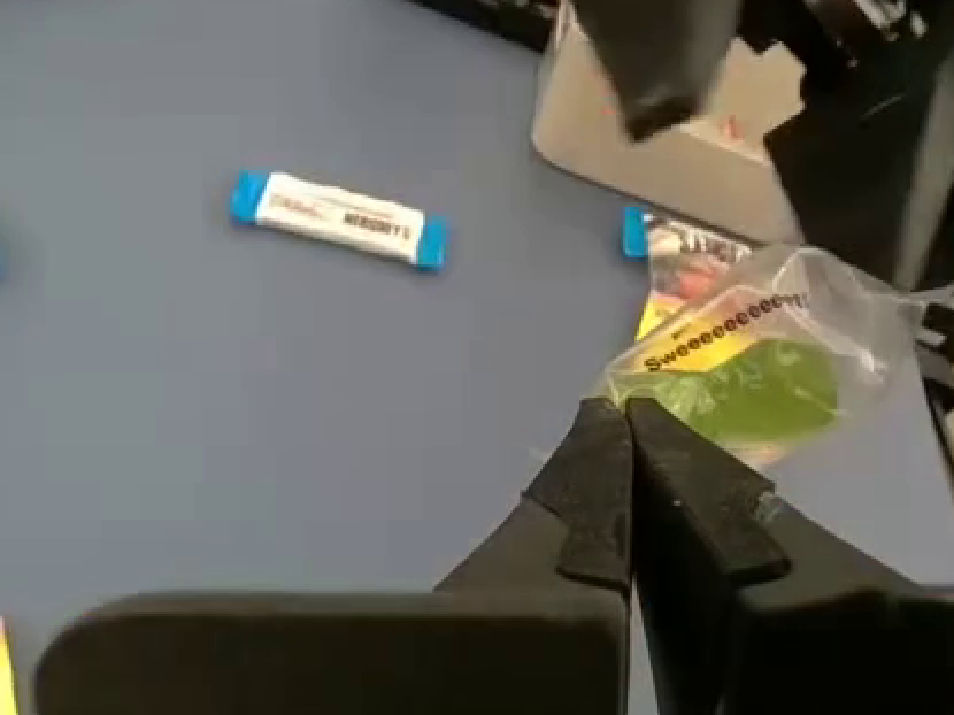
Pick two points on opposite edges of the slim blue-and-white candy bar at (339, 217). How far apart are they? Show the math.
Physical size ≈ 9.4 cm
Opposite edges: (235, 191), (444, 244)
Apparent size = √((444 - 235)² + (244 - 191)²) = 216 px
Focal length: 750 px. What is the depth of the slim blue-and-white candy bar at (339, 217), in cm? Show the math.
Distance from the camera = focal length × physical size / apparent size = 750 × 9.4 / 216 = 32.6 cm
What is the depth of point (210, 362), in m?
0.274
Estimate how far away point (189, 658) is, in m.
0.034
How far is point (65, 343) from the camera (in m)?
0.257
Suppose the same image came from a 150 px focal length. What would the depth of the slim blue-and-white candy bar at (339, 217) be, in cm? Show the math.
Distance from the camera = focal length × physical size / apparent size = 150 × 9.4 / 216 = 6.5 cm
